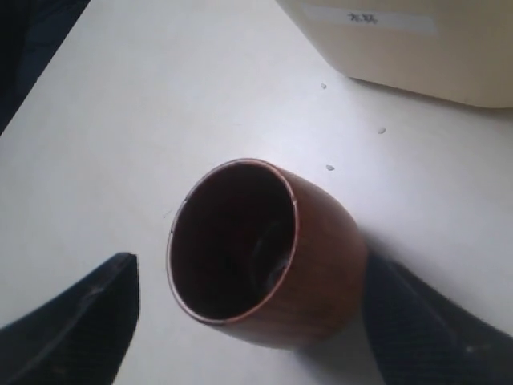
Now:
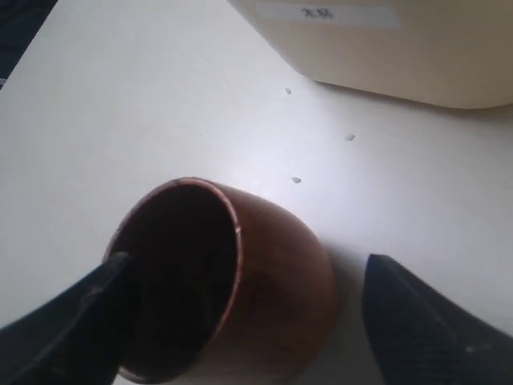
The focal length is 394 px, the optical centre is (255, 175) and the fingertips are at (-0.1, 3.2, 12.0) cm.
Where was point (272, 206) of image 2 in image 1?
[318, 188]
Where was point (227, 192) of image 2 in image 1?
[282, 171]
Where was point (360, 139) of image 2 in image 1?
[390, 132]
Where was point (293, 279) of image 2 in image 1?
[337, 248]
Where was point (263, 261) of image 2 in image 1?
[316, 230]
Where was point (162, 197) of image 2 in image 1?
[224, 175]
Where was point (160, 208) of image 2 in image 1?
[220, 184]
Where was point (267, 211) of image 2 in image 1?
[315, 190]
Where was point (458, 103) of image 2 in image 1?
[483, 103]
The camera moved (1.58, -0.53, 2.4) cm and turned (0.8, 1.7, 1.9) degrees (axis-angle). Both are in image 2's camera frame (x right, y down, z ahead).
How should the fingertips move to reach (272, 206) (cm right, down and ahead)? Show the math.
Same point in image 1: (318, 188)
Lens distortion: small
With the camera's turn undone = (318, 188) rotated by (-0.8, -1.7, -1.9) degrees = (307, 192)
Disparity in x = 307 - 272 = 35 px
Pixels from centre = 307 - 255 = 52 px
Depth = (focal length * move right - pixels from centre * move ahead) / disparity = (394 * 1.58 - 52 * 2.4) / 35 = (622.52 - 124.8) / 35 = 497.72 / 35 = 14.2 cm
Right of the camera = (x - centre x) * depth / focal length = (272 - 255) * 14.2 / 394 = 0.6 cm
Down from the camera = (y - centre y) * depth / focal length = (206 - 175) * 14.2 / 394 = 1.1 cm
From the fingertips = (right, down, depth) - fingertips = (0.6, 1.1, 14.2) - (-0.1, 3.2, 12.0) = (0.7, -2.1, 2.2) cm
Would the fingertips close on that exact spot? no
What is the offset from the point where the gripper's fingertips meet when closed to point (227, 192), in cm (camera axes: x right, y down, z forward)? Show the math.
Same point in image 1: (282, 171)
Lens distortion: small
With the camera's turn undone = (282, 171) rotated by (-0.8, -1.7, -1.9) degrees = (270, 176)
Disparity in x = 270 - 227 = 43 px
Pixels from centre = 270 - 255 = 15 px
Depth = (focal length * move right - pixels from centre * move ahead) / disparity = (394 * 1.58 - 15 * 2.4) / 43 = (622.52 - 36) / 43 = 586.52 / 43 = 13.6 cm
Right of the camera = (x - centre x) * depth / focal length = (227 - 255) * 13.6 / 394 = -1.0 cm
Down from the camera = (y - centre y) * depth / focal length = (192 - 175) * 13.6 / 394 = 0.6 cm
From the fingertips = (right, down, depth) - fingertips = (-1.0, 0.6, 13.6) - (-0.1, 3.2, 12.0) = (-0.9, -2.6, 1.6) cm
Would the fingertips close on that exact spot? no
